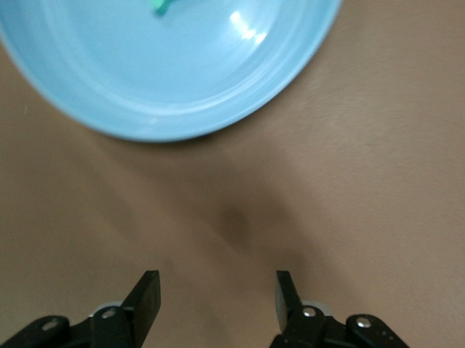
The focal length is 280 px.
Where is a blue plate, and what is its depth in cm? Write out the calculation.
Location: (141, 74)
Opposite edges: (21, 70), (300, 70)
Apparent size = 300 - 21 = 279 px
True size: about 15.5 cm
Distance = focal length * true size / apparent size = 280 * 15.5 / 279 = 15.6 cm
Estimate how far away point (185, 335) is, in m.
0.193
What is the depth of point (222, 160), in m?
0.175
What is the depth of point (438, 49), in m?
0.154
